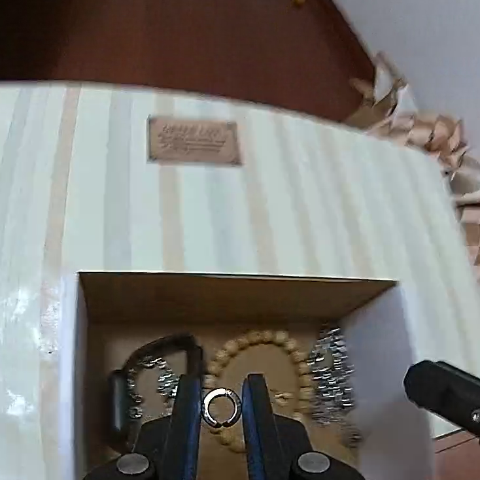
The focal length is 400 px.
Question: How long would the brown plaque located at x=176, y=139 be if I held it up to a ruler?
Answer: 7.4 cm

